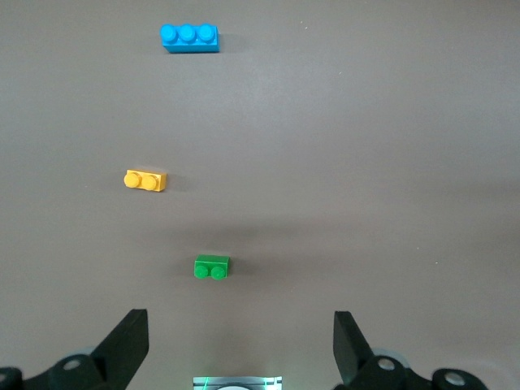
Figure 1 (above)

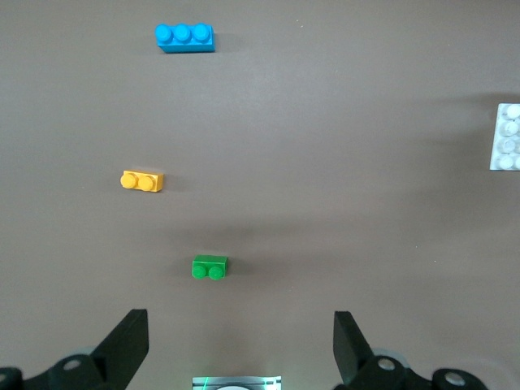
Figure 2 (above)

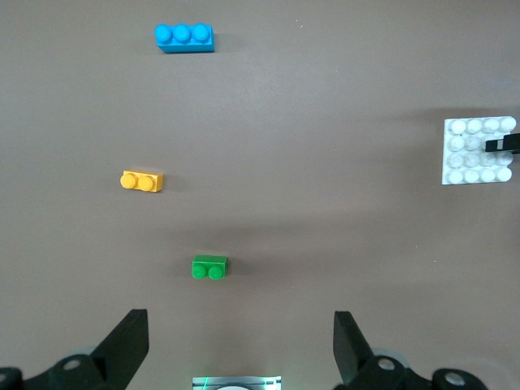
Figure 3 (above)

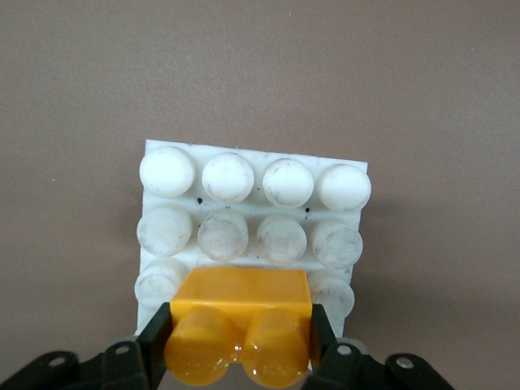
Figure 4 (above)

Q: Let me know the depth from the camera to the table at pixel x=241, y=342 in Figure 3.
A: The table at pixel x=241, y=342 in Figure 3 appears at a camera distance of 26.7 inches.
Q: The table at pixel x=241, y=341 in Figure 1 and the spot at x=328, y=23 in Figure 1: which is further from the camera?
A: Of the table at pixel x=241, y=341 in Figure 1 and the spot at x=328, y=23 in Figure 1, the more distant from the viewpoint is the table at pixel x=241, y=341 in Figure 1.
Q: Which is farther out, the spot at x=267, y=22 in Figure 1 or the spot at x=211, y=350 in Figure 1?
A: When the spot at x=267, y=22 in Figure 1 and the spot at x=211, y=350 in Figure 1 are compared by camera distance, the farther is the spot at x=211, y=350 in Figure 1.
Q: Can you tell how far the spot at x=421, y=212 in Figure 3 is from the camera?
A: The distance from the camera to the spot at x=421, y=212 in Figure 3 is 25.0 inches.
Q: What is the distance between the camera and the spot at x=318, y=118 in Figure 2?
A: The spot at x=318, y=118 in Figure 2 is at a depth of 23.6 inches.
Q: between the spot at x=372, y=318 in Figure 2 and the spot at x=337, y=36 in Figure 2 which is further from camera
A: Of the two, the spot at x=372, y=318 in Figure 2 and the spot at x=337, y=36 in Figure 2, the farther is the spot at x=372, y=318 in Figure 2.
